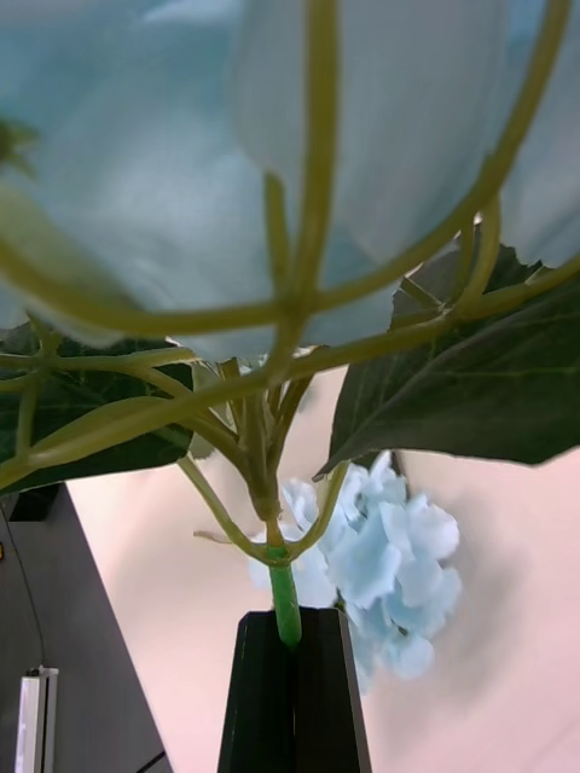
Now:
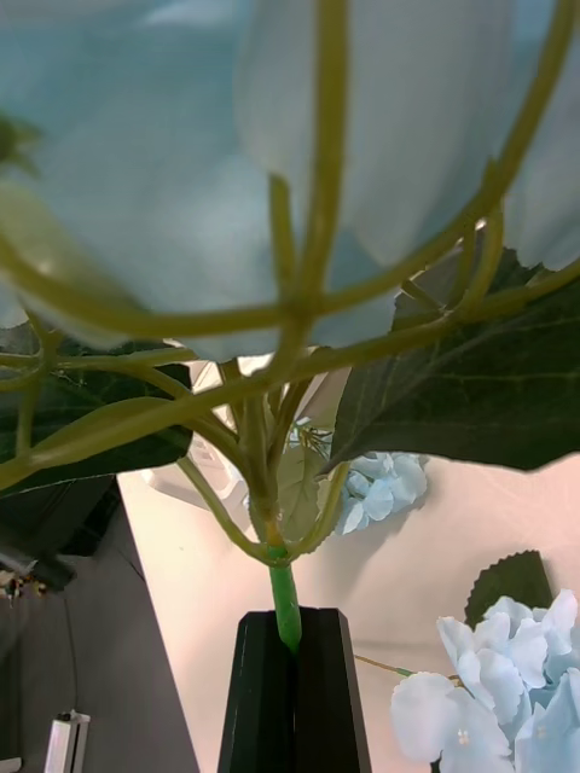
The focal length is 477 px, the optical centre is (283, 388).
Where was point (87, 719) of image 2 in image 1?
[56, 672]
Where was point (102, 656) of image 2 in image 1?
[64, 613]
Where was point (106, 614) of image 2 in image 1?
[65, 573]
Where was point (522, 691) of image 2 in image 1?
[345, 523]
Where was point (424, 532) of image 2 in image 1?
[306, 430]
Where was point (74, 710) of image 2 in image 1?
[42, 666]
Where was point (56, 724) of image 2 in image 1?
[25, 680]
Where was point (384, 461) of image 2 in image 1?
hidden
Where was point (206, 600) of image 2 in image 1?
[131, 523]
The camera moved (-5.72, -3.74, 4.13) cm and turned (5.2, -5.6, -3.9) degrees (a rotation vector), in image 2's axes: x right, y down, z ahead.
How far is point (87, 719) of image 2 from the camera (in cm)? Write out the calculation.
Same point in image 1: (56, 672)
Lens distortion: too large to triangulate
Depth: about 201.5 cm
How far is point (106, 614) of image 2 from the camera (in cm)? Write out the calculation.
Same point in image 1: (65, 573)
Lens distortion: small
Without the rotation = (65, 573) rotated by (-5.2, 5.6, 3.9) degrees = (99, 602)
Disparity in y = 602 - 614 = -12 px
Pixels from centre = 602 - 388 = 214 px
Depth = (focal length * move down - pixels from centre * move ahead) / disparity = (477 * (-3.74) - 214 * 4.13) / (-12) = (-1783.98 - 883.82) / (-12) = -2667.8 / (-12) = 222.3 cm
